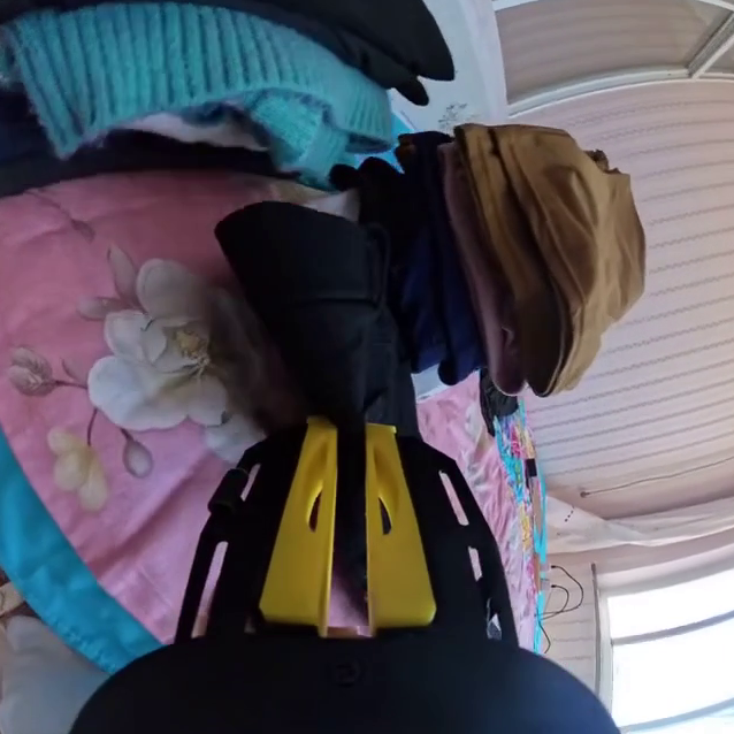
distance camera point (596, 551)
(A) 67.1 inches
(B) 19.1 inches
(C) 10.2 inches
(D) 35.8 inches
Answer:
A
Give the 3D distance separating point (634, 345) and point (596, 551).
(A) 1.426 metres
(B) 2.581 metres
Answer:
A
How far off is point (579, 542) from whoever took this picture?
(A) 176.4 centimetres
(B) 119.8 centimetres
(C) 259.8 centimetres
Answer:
A
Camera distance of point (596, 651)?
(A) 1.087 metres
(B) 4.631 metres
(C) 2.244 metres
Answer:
A
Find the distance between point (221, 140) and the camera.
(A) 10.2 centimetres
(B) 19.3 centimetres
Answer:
B
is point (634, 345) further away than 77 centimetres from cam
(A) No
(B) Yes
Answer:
B
